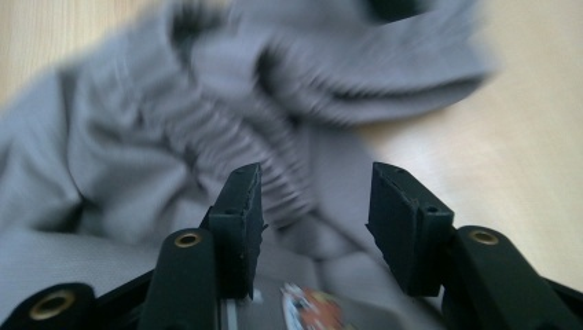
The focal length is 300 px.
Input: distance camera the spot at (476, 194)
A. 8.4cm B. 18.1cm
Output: B.
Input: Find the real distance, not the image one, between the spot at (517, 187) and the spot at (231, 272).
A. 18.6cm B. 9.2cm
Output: A.
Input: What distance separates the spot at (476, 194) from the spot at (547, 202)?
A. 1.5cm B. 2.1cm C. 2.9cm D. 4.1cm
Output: D.
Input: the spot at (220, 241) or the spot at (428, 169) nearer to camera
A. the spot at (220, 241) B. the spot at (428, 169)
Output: A.
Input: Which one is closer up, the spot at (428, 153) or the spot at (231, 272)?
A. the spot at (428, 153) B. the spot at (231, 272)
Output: B.
